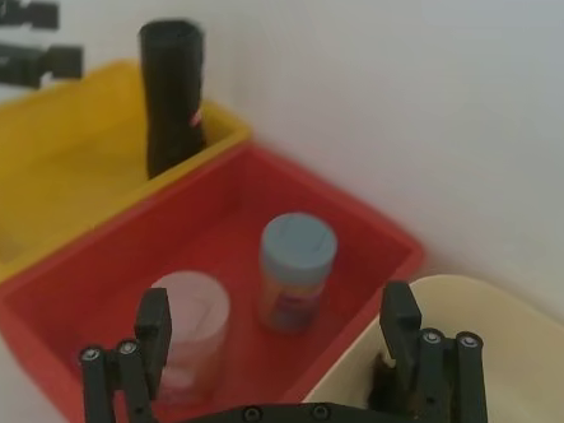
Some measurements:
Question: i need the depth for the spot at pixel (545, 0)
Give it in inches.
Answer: about 10.2 in

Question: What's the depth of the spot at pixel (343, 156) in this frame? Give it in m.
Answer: about 0.392 m

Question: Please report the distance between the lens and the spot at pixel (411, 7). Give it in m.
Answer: about 0.309 m

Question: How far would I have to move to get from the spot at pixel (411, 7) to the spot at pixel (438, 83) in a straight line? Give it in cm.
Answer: about 5.0 cm

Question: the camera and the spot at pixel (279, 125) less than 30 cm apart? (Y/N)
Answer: N

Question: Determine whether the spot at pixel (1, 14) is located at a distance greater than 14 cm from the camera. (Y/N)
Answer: Y

